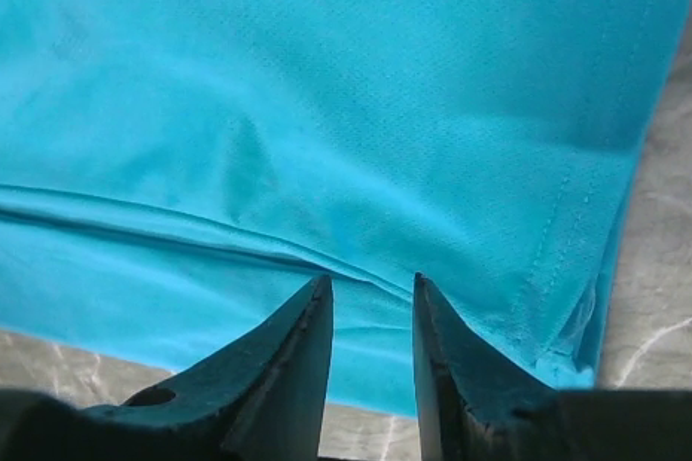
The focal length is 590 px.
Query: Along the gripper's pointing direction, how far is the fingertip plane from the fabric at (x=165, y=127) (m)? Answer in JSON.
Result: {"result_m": 0.084}
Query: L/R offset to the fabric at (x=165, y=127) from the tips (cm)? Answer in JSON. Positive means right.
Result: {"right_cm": -8.0}
